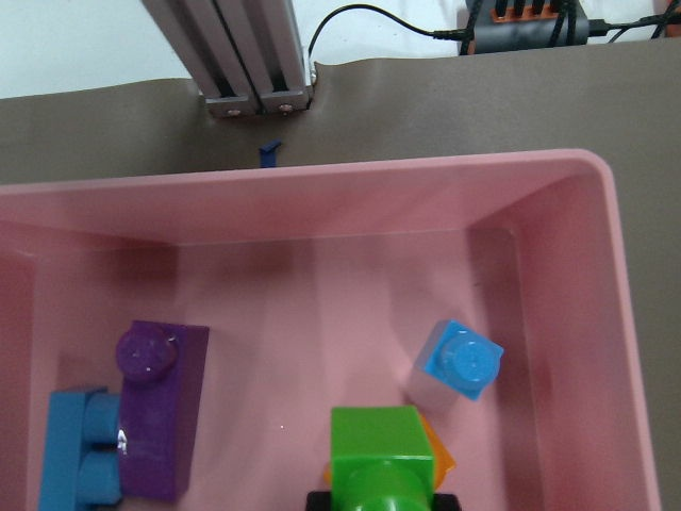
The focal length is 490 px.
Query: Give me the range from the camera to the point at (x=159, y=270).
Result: 30.6 centimeters or so.
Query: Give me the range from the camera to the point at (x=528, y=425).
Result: 27.6 centimeters or so.
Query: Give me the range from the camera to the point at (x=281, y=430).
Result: 28.3 centimeters or so.
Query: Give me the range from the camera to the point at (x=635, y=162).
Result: 30.2 centimeters or so.
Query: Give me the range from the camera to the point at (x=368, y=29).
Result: 45.0 centimeters or so.
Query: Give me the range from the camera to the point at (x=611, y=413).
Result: 22.9 centimeters or so.
